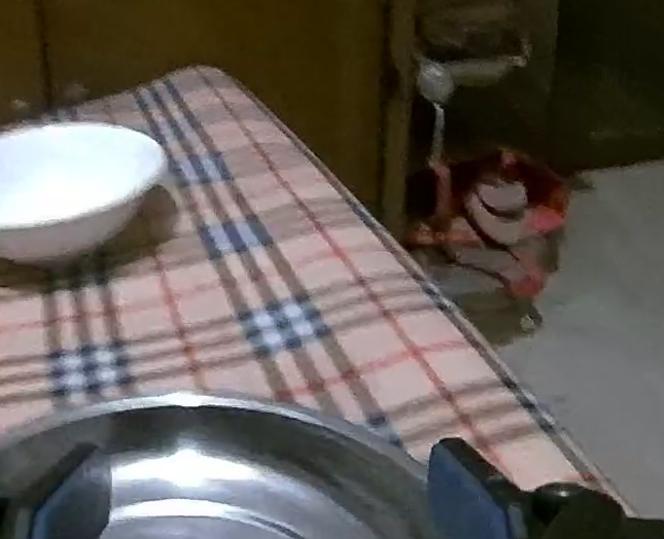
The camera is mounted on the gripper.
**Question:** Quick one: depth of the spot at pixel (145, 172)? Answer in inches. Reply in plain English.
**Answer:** The distance between the lens and the spot at pixel (145, 172) is 18.0 in.

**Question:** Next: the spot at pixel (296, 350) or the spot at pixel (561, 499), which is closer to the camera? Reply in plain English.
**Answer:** Between the spot at pixel (561, 499) and the spot at pixel (296, 350), the nearer to the camera turns out to be the spot at pixel (561, 499).

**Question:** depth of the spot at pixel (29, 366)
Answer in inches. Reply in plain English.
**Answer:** From the viewpoint of this photo, the spot at pixel (29, 366) is 14.0 in away.

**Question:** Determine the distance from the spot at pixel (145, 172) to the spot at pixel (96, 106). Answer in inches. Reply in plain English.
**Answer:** The distance from the spot at pixel (145, 172) to the spot at pixel (96, 106) is 10.9 in.

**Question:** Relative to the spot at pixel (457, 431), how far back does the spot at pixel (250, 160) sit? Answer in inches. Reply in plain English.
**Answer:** The depth of the spot at pixel (250, 160) exceeds that of the spot at pixel (457, 431) by 9.6 in.

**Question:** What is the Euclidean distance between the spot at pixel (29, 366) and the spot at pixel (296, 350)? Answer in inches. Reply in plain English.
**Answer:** The estimated distance from the spot at pixel (296, 350) to the spot at pixel (29, 366) is 5.2 in.

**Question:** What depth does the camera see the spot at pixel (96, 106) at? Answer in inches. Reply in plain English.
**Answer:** In this image, the depth of the spot at pixel (96, 106) is roughly 27.3 in.

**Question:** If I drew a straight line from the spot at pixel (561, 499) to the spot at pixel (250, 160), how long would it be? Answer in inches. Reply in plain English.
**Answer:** Going straight from the spot at pixel (561, 499) to the spot at pixel (250, 160) covers 19.0 in.

